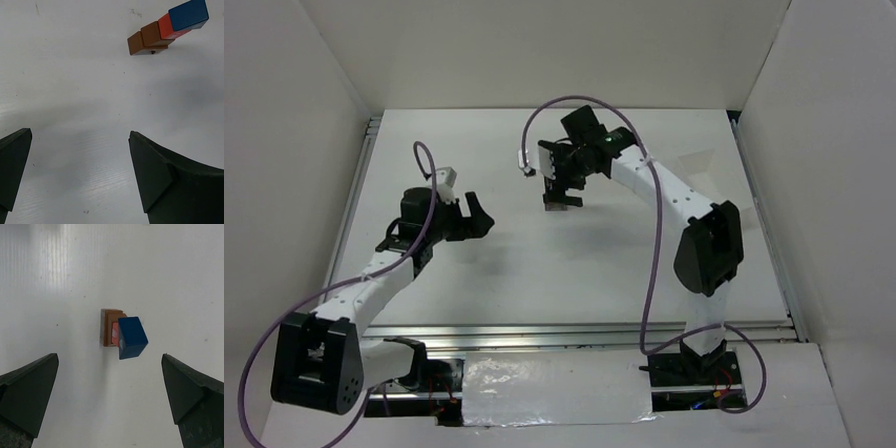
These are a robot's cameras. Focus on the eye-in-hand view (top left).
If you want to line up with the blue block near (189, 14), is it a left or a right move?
right

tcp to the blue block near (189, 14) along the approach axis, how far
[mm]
160 millimeters

